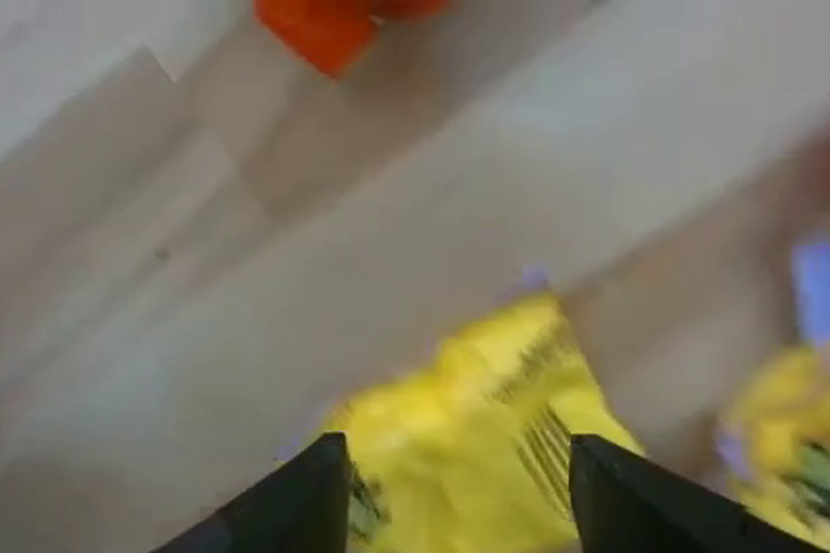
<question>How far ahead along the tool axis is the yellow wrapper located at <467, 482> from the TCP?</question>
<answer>Something like 25 millimeters.</answer>
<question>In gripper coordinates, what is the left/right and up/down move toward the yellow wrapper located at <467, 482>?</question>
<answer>Go 4 millimeters right and 20 millimeters down.</answer>
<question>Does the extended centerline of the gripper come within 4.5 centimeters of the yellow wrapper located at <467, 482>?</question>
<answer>Yes</answer>
